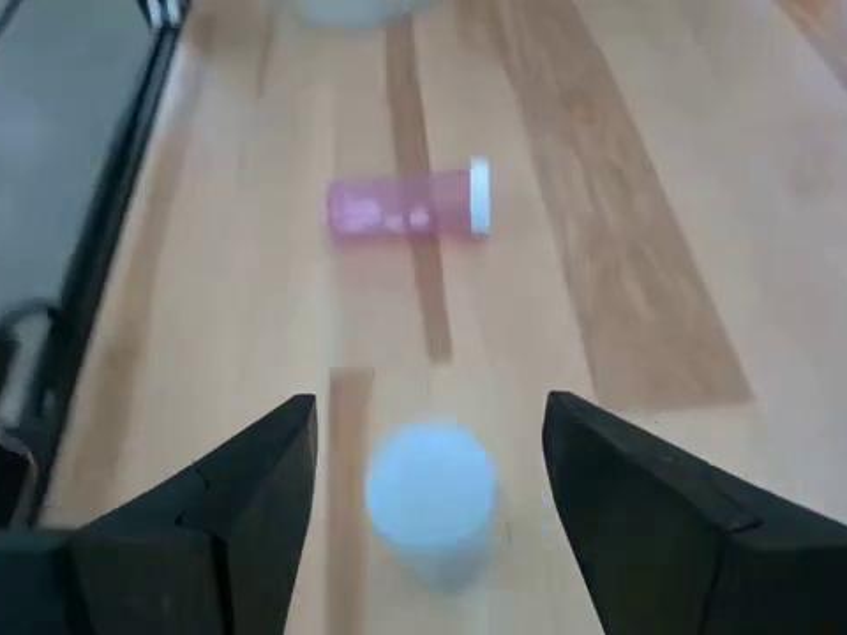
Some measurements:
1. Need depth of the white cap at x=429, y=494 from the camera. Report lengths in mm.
113
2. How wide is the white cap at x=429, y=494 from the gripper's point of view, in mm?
26
